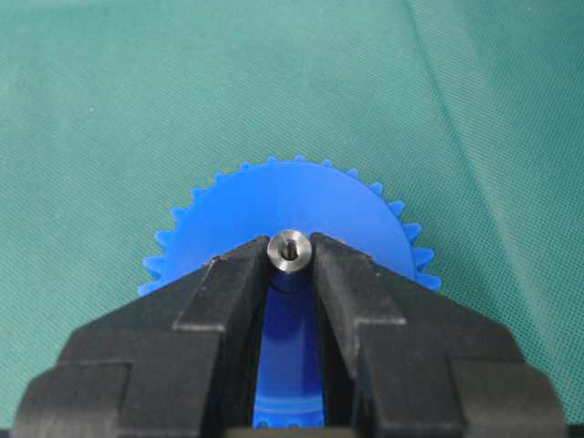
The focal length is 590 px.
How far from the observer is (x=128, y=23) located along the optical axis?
0.816 feet

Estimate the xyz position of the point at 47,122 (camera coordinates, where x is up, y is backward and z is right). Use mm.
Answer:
(41, -231, -94)

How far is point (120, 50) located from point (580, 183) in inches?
7.27

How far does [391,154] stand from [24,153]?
13.9 centimetres

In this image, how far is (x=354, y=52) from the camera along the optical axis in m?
0.238

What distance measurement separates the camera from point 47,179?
8.70 inches

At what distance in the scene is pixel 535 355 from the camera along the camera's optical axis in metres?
0.191

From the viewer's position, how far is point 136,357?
8.1cm

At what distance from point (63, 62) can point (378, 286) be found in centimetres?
18.9

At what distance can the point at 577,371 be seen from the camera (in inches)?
7.43

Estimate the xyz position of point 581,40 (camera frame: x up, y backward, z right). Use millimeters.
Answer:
(74, -234, 116)

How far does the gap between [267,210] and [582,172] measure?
12.4 cm

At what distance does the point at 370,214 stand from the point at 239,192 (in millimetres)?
36

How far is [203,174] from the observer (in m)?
0.217

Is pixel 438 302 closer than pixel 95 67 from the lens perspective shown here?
Yes

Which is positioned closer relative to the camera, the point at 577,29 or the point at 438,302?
the point at 438,302

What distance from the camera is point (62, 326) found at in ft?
0.657

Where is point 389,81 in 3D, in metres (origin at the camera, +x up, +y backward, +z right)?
(0.057, -0.231, 0.039)

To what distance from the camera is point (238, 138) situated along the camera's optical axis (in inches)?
8.79

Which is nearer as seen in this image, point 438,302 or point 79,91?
point 438,302

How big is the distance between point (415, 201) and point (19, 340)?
0.475ft
